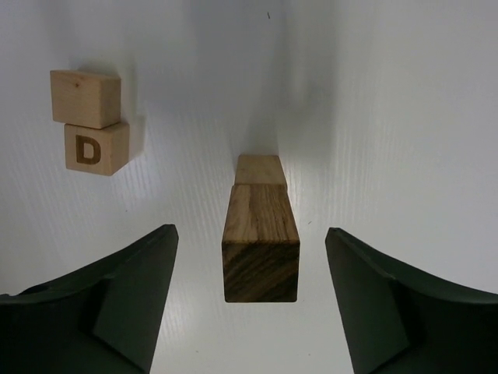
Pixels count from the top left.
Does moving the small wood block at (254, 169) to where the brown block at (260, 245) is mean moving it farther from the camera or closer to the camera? closer
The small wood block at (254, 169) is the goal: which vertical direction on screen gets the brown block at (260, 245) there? up
